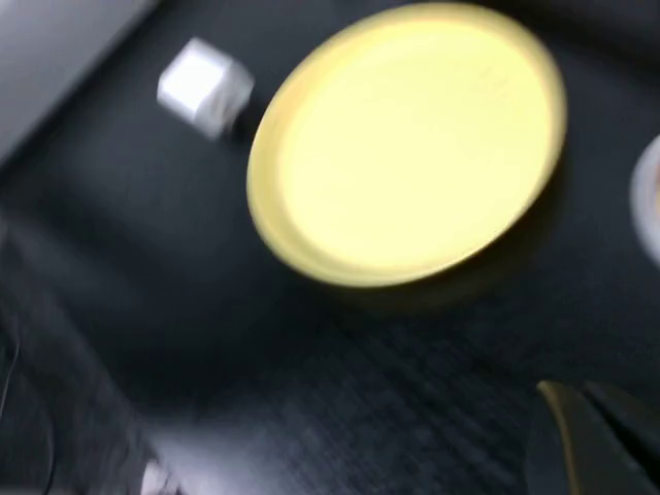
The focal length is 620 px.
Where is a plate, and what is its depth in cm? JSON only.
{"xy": [406, 139], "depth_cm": 38.5}
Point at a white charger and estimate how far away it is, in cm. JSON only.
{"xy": [203, 86], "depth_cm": 43.8}
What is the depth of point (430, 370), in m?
0.323
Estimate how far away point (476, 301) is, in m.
0.328
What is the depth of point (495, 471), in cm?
29.2
